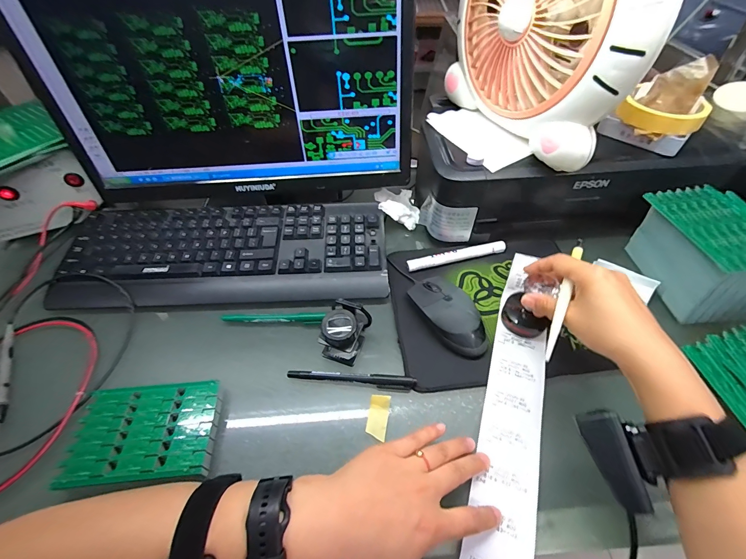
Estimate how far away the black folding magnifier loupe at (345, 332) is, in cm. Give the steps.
Edge pixels: (356, 302), (332, 360)
Actual size parallel to the image plane ≈ 7.1 cm
Size in pixels = sqrt((356 - 332)^2 + (360 - 302)^2) = 63 px
Focal length ≈ 340 px
Distance from the camera = focal length * actual size / size in pixels = 340 * 7.1 / 63 = 38.3 cm
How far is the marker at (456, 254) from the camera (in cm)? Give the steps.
Edge pixels: (407, 266), (506, 245)
Actual size parallel to the image plane ≈ 14.1 cm
Size in pixels = sqrt((506 - 407)^2 + (266 - 245)^2) = 101 px
Distance from the camera = focal length * actual size / size in pixels = 340 * 14.1 / 101 = 47.5 cm
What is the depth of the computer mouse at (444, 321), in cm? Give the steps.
Edge pixels: (425, 279), (481, 356)
Actual size parallel to the image plane ≈ 11.3 cm
Size in pixels = sqrt((481 - 425)^2 + (356 - 279)^2) = 95 px
Distance from the camera = focal length * actual size / size in pixels = 340 * 11.3 / 95 = 40.4 cm
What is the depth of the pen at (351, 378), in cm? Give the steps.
Edge pixels: (287, 373), (416, 384)
Actual size parallel to the image plane ≈ 14.2 cm
Size in pixels = sqrt((416 - 287)^2 + (384 - 373)^2) = 129 px
Distance from the camera = focal length * actual size / size in pixels = 340 * 14.2 / 129 = 37.4 cm
